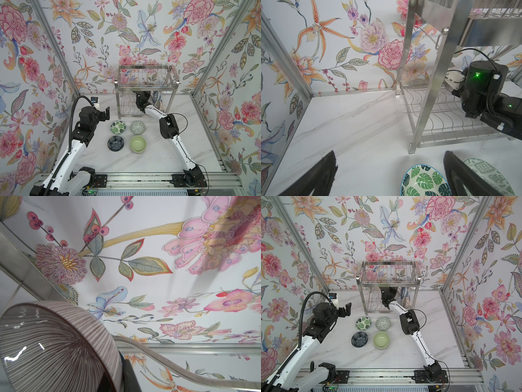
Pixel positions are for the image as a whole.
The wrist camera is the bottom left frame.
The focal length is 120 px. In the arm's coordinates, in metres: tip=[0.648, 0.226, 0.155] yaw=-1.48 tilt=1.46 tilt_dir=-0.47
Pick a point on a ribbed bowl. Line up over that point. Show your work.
Ribbed bowl: pixel (54, 353)
Going straight down, the gripper lands at: (19, 366)
Offset right in the picture ≈ 0.012 m
Offset up in the picture ≈ 0.012 m
Picture right, in the arm's axes = (cos(yaw), sin(yaw)) = (cos(-1.48), sin(-1.48)) = (0.091, -0.996)
Picture up, in the arm's axes = (-sin(yaw), cos(yaw)) = (0.996, 0.091)
Move = offset right × picture right + offset up × picture up = 0.012 × (0.091, -0.996) + 0.012 × (0.996, 0.091) = (0.013, -0.011) m
Goal = tip + move = (0.648, 0.226) + (0.013, -0.011) = (0.661, 0.215) m
Length of the move = √(0.013² + (-0.011)²) = 0.017 m
Lined up to begin with (within 0.02 m)? 0.017 < 0.02, so yes
